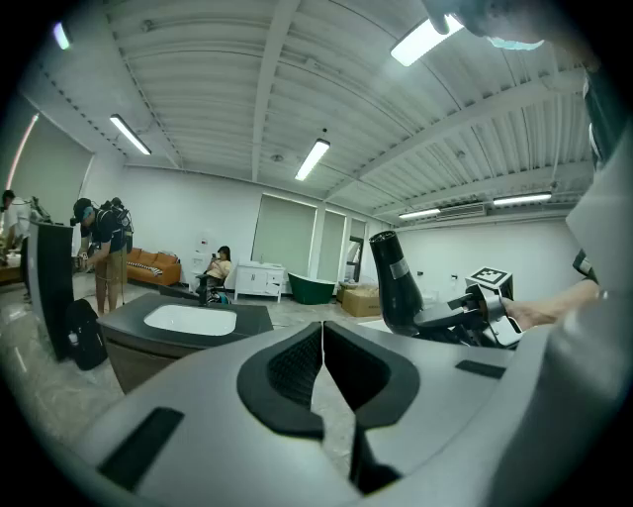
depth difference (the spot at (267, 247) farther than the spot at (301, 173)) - 3.8 ft
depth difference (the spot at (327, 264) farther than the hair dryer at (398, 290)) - 13.3 ft
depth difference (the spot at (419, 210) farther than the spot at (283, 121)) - 5.4 ft
